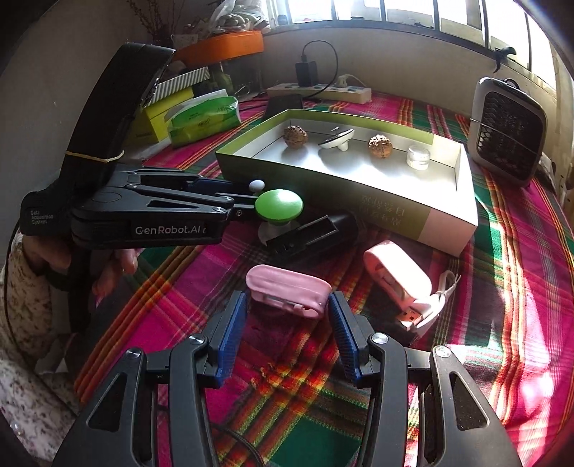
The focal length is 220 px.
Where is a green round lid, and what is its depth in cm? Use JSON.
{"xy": [278, 206], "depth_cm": 14.4}
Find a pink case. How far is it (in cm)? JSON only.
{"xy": [300, 294], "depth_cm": 11.1}
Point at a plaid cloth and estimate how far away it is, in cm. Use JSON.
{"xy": [194, 282], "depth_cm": 15.4}
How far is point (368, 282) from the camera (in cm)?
13.5
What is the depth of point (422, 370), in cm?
5.9
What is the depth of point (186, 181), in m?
0.169
